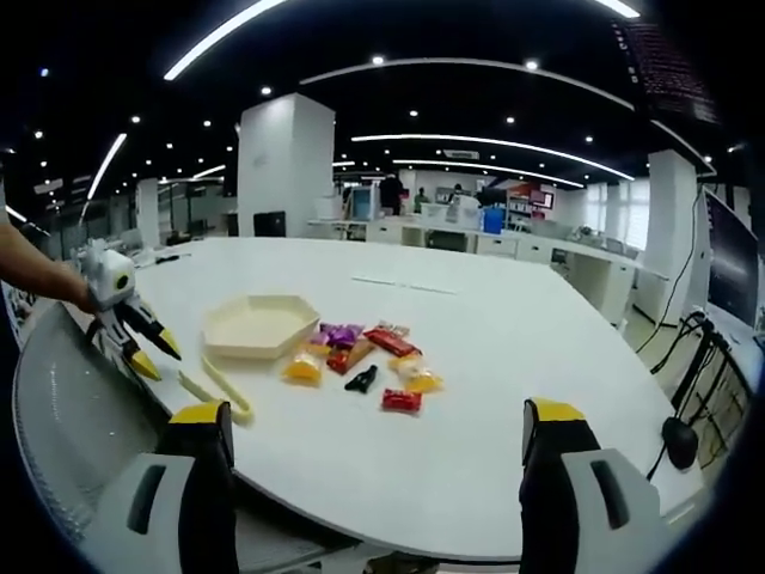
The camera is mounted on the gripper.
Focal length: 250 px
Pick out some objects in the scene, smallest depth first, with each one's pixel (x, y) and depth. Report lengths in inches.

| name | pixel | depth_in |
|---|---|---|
| red candy packet | [405, 402] | 10.3 |
| yellow candy packet | [415, 377] | 11.9 |
| yellow candy packet | [305, 367] | 12.0 |
| purple candy packet | [343, 336] | 14.6 |
| red candy packet | [385, 339] | 15.2 |
| beige hexagonal tray | [250, 327] | 16.4 |
| black monitor | [487, 196] | 195.4 |

